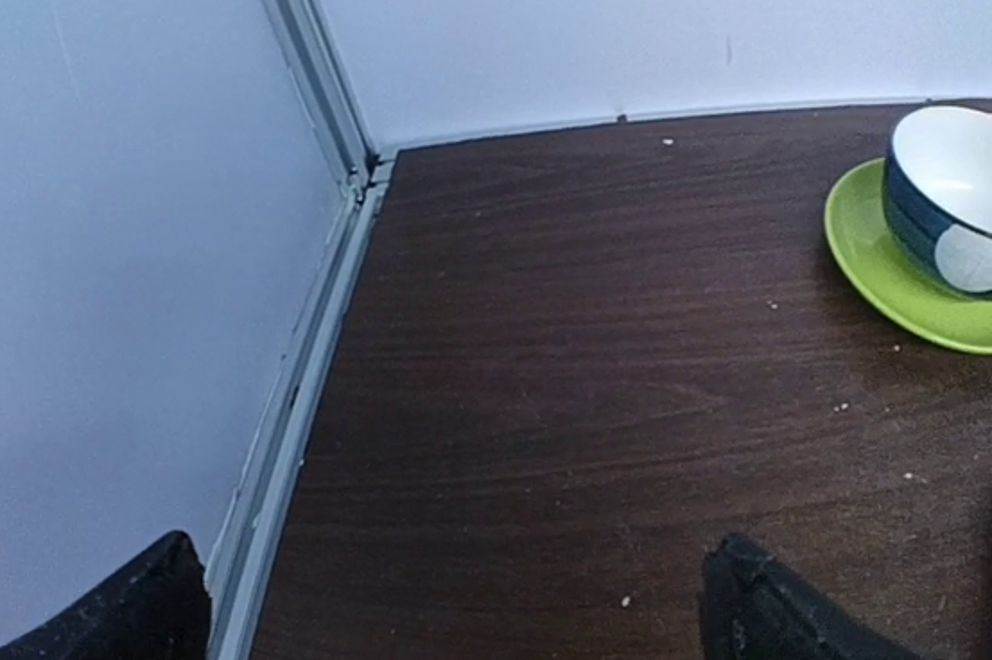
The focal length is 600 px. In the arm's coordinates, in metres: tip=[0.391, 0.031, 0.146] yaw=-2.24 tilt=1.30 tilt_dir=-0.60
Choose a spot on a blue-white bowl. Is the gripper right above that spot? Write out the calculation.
Blue-white bowl: at (944, 178)
Where the gripper would land: below the image
Error right in the image ≈ 0.256 m
Error up in the image ≈ 0.189 m
Image right, in the arm's axes = (cos(yaw), sin(yaw)) = (cos(-2.24), sin(-2.24)) = (-0.620, -0.784)
Image up, in the arm's axes = (-sin(yaw), cos(yaw)) = (0.784, -0.620)
Move = error right × image right + error up × image up = 0.256 × (-0.620, -0.784) + 0.189 × (0.784, -0.620) = (-0.011, -0.318) m
New position = tip + move = (0.391, 0.031) + (-0.011, -0.318) = (0.380, -0.287) m
Length of the move = √((-0.011)² + (-0.318)²) = 0.318 m
Lined up (within 0.02 m)? 0.318 ≥ 0.02, so no
